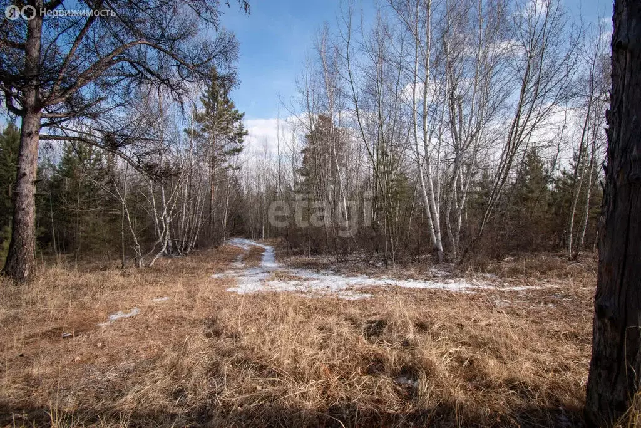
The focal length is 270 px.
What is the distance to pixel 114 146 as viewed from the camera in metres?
7.04

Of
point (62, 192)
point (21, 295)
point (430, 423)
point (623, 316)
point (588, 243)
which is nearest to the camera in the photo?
point (623, 316)

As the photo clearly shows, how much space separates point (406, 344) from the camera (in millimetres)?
2924

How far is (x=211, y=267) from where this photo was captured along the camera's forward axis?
404 inches

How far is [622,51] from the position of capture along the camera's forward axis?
1.48m

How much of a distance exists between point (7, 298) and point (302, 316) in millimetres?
5333

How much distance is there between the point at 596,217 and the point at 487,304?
13801 millimetres

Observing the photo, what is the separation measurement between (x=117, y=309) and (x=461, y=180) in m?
10.8

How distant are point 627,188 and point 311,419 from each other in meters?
2.35

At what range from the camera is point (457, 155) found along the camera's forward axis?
8.68 metres

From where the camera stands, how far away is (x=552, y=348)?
2834 mm

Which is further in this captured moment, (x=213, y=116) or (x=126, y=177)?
(x=213, y=116)

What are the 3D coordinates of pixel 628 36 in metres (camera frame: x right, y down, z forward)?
(1.62, -0.93, 1.44)

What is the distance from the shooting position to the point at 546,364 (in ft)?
8.14

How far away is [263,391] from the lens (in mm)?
2193

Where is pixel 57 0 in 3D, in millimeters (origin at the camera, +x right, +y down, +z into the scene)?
(-5778, -4683, 6043)

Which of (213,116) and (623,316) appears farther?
(213,116)

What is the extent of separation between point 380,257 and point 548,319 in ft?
21.0

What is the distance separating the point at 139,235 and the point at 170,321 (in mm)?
15246

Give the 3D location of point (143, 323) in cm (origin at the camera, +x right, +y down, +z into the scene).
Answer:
(-251, 156, 390)

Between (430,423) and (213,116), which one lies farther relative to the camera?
(213,116)

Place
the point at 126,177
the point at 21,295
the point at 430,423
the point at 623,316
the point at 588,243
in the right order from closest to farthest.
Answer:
the point at 623,316 < the point at 430,423 < the point at 21,295 < the point at 126,177 < the point at 588,243

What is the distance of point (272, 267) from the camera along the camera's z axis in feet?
34.7
